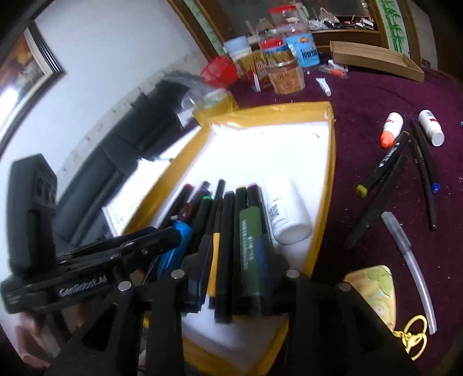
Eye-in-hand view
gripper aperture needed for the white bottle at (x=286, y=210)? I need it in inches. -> 1.3 in
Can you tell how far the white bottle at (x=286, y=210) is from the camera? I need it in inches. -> 5.3 in
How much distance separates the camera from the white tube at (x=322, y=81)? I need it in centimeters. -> 32.2 cm
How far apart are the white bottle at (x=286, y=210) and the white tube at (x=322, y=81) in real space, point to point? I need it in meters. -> 0.381 m
